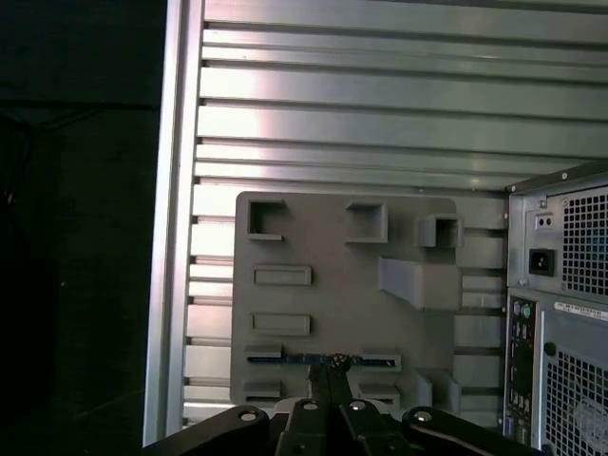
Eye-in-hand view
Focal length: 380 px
(1) Can you tell me which is farther away, pixel (379, 261) or pixel (133, 123)?
Solution: Pixel (133, 123)
(2) Guess how far pixel (279, 263) is from the lens. Use meters. A rough figure will do.
Solution: 0.37 m
(3) What is the distance between the camera and pixel (382, 70) (meters)? A rough figure will do.
Solution: 0.38 m
(4) distance from camera to pixel (244, 293) (meters)? A rough figure will do.
Solution: 0.36 m
(5) How far off is pixel (244, 293) from pixel (203, 32) (meters)? A rough figure will do.
Solution: 0.27 m
